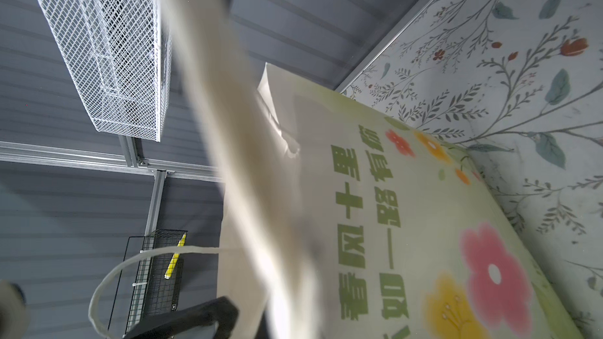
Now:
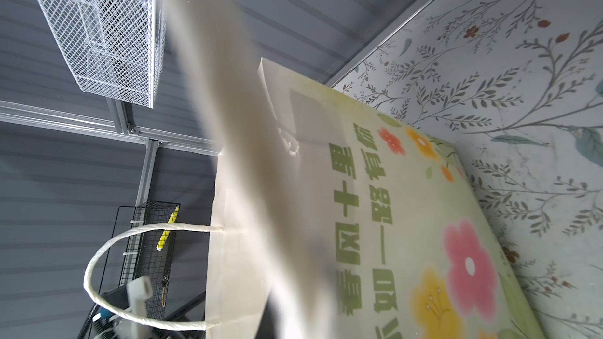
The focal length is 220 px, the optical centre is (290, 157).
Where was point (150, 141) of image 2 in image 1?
[158, 171]
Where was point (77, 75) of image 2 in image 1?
[94, 118]
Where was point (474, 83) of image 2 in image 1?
[446, 99]
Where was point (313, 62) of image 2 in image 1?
hidden
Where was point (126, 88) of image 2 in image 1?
[136, 126]
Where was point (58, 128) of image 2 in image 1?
[73, 165]
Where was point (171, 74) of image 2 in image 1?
[178, 110]
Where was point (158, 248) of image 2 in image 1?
[166, 276]
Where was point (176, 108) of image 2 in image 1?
[182, 139]
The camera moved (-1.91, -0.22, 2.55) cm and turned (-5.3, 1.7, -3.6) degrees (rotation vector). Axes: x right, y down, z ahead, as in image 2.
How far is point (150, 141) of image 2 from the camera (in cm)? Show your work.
Same point in image 1: (158, 171)
Lens distortion: small
Without the rotation = (158, 171) rotated by (5.3, -1.7, 3.6) degrees = (149, 142)
Parallax in x = 149 - 150 = -1 px, too small to triangulate
Depth by eye ≈ 78.9 cm
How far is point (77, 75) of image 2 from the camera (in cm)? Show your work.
Same point in image 1: (94, 118)
Lens distortion: small
Without the rotation = (94, 118) rotated by (5.3, -1.7, 3.6) degrees = (81, 82)
Parallax in y = 82 - 75 = 7 px, too small to triangulate
Depth by eye ≈ 33.0 cm
